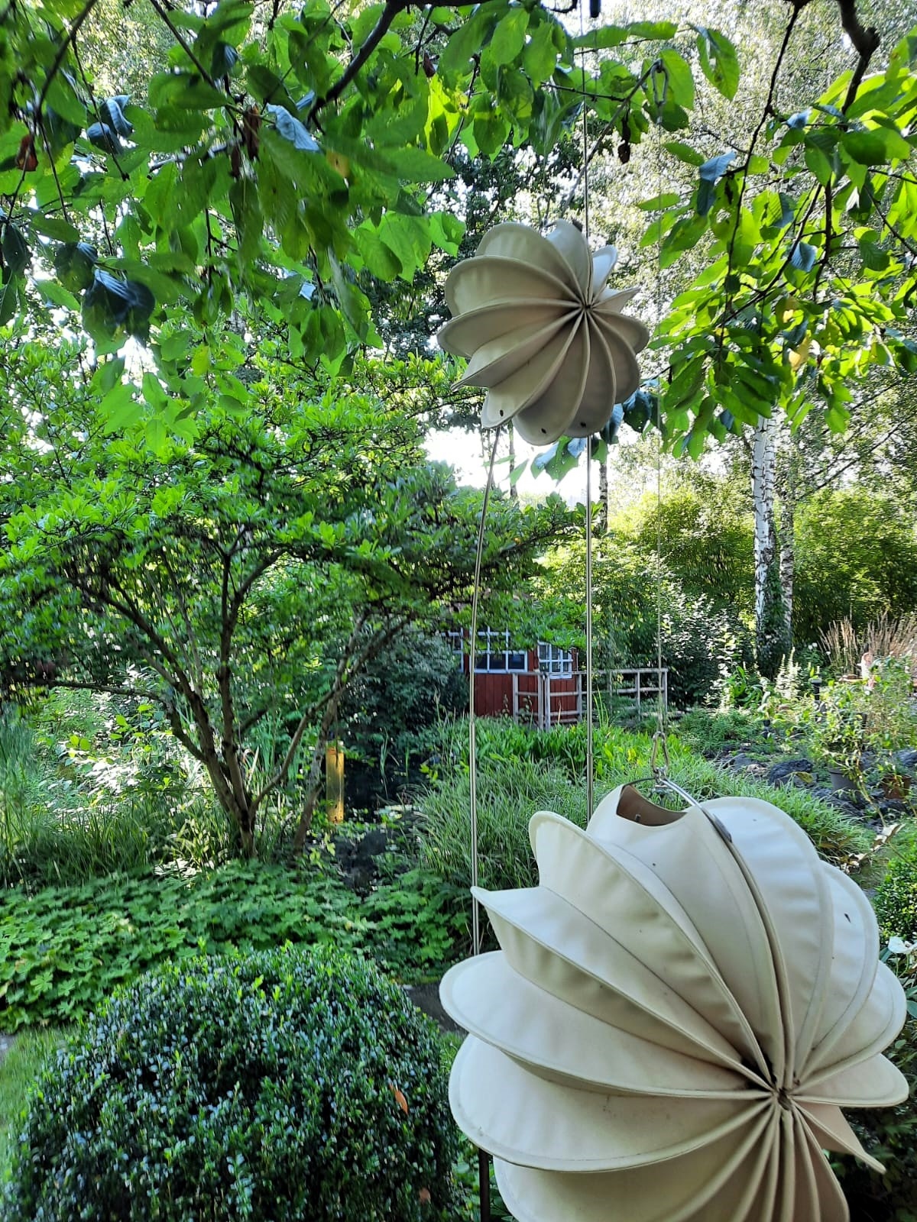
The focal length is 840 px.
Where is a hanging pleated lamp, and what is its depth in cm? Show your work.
Pixel: (543, 331)
Edge pixels: (497, 226), (590, 434)
Size in pixels = sqrt((590 - 497)**2 + (434 - 226)**2) = 228 px
Actual size ~ 33.6 cm
Depth = focal length * actual size / size in pixels = 840 * 33.6 / 228 = 123.8 cm
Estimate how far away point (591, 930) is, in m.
0.959
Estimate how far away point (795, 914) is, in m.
0.959
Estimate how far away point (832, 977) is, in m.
0.946
